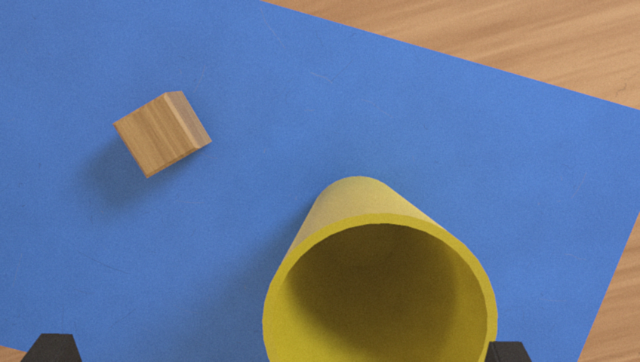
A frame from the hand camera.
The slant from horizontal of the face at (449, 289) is 84 deg.
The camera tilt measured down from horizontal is 79 deg.
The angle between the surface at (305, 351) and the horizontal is 84 deg.
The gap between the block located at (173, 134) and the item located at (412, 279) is 0.056 meters.
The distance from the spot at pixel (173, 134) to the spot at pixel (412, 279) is 0.121 meters.
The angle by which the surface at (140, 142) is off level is 0 deg.
